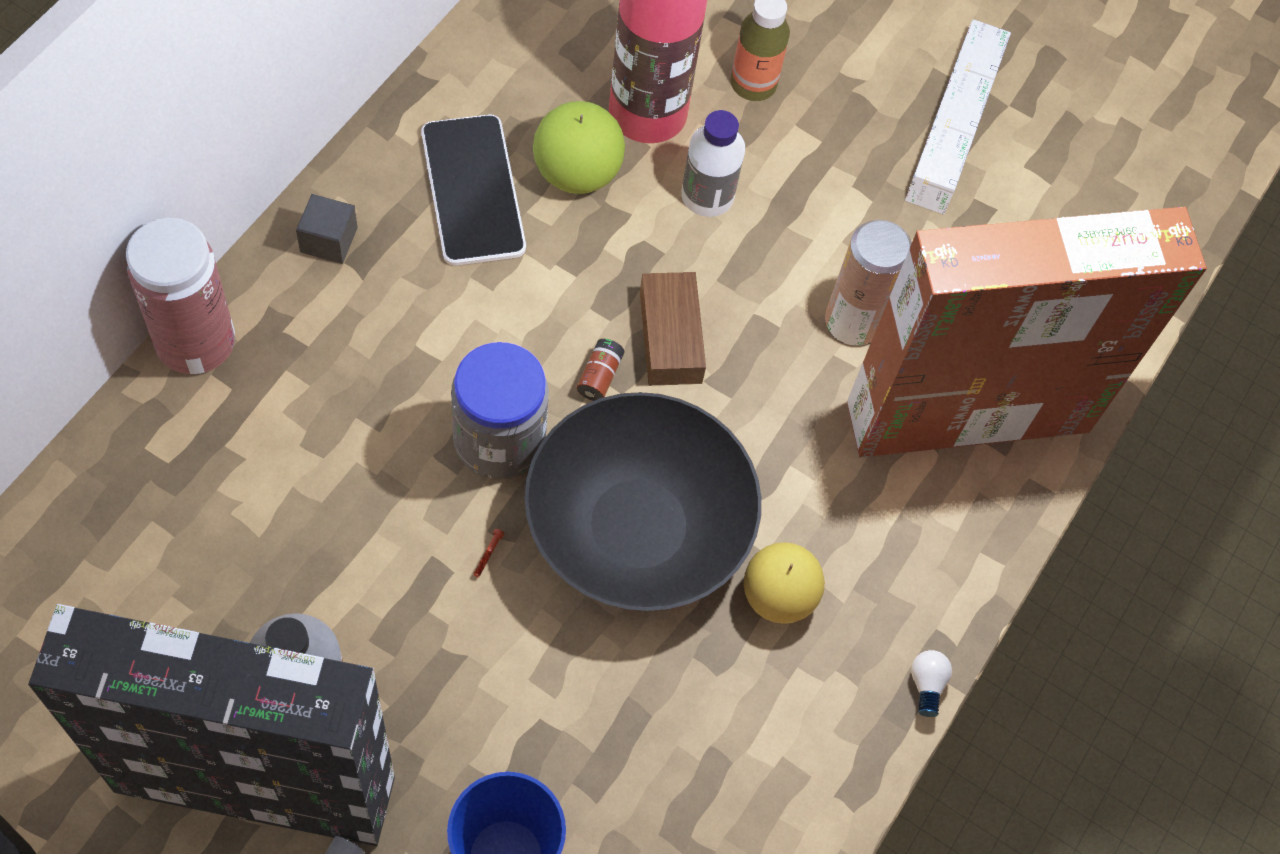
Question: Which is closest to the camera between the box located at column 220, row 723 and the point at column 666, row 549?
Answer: the box located at column 220, row 723

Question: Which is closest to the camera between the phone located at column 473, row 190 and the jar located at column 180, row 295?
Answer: the jar

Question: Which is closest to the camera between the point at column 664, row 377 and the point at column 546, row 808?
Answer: the point at column 546, row 808

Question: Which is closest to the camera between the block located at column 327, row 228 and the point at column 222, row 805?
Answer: the point at column 222, row 805

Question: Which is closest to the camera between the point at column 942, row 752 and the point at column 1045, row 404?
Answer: the point at column 1045, row 404

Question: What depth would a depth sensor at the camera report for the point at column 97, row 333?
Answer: 1.43 m

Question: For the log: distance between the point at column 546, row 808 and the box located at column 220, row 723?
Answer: 0.30 m

